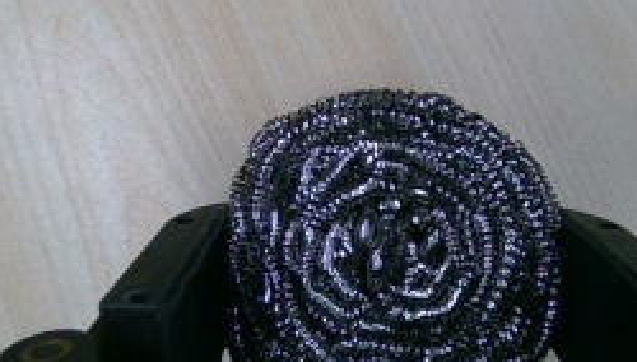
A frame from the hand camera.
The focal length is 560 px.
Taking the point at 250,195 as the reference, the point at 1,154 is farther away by 0.053 m.
